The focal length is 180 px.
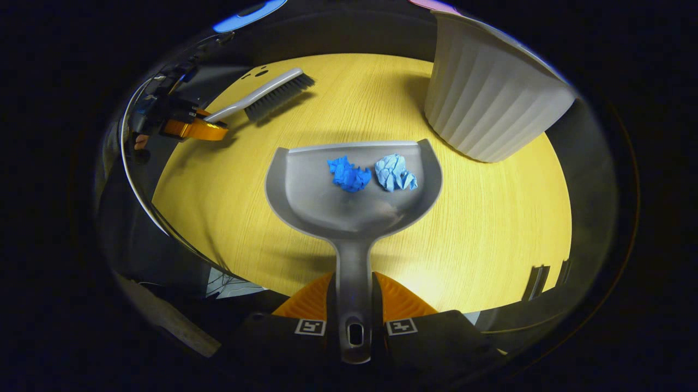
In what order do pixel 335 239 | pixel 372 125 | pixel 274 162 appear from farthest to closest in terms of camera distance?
pixel 372 125 → pixel 274 162 → pixel 335 239

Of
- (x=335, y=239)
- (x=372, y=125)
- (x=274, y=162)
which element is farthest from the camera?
(x=372, y=125)

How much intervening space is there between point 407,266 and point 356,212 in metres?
0.091

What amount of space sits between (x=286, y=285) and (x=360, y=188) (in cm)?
16.1

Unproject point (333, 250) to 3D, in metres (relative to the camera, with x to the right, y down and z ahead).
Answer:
(-0.019, 0.065, 0.190)

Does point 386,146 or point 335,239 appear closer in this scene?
point 335,239

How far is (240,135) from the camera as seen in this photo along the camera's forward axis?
0.872 ft

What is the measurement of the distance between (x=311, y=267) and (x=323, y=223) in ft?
0.209

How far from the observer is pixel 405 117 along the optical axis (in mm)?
242

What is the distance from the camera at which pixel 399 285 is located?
110 millimetres

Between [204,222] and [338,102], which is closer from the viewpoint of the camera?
[204,222]

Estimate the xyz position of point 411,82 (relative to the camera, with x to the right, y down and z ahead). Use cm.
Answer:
(13.5, -29.2, 27.9)

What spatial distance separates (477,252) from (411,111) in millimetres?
265

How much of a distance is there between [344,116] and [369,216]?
7.54 inches

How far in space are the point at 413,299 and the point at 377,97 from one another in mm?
337

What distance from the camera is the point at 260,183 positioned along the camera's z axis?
22.7cm

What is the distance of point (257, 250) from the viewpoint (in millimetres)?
198

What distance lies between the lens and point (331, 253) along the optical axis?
0.190 meters

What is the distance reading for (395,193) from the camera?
0.186 m

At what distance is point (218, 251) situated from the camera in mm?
200

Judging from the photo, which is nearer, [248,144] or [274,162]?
[274,162]

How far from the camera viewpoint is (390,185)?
182 millimetres

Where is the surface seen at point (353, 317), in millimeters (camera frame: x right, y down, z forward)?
(2, 86, 89)
